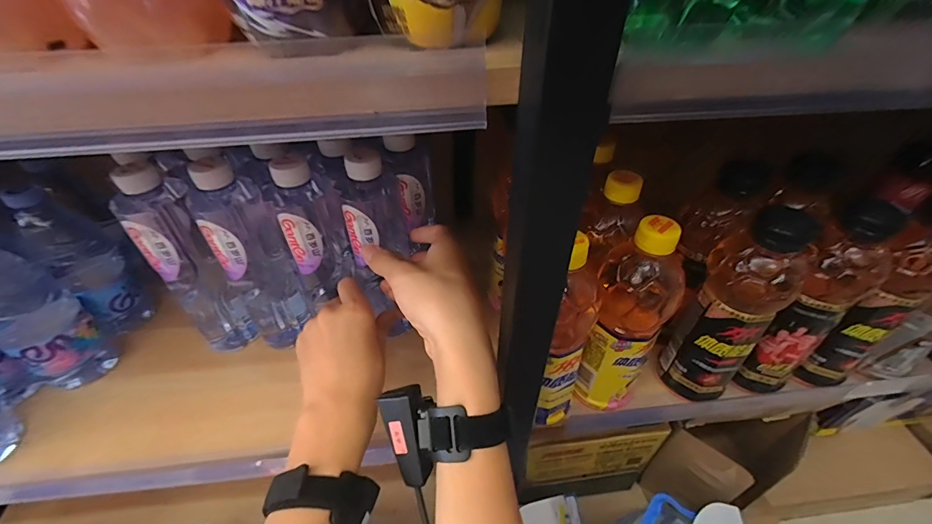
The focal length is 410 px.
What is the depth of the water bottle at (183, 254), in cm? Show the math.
Edge pixels: (122, 163), (246, 345)
Actual size ≈ 22.8 cm
Apparent size = √((246 - 122)² + (345 - 163)²) = 220 px
Depth = focal length · actual size / apparent size = 410 · 22.8 / 220 = 42.5 cm
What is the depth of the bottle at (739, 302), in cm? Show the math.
Edge pixels: (802, 209), (667, 387)
Actual size ≈ 21.0 cm
Apparent size = √((802 - 667)² + (387 - 209)²) = 223 px
Depth = focal length · actual size / apparent size = 410 · 21.0 / 223 = 38.6 cm
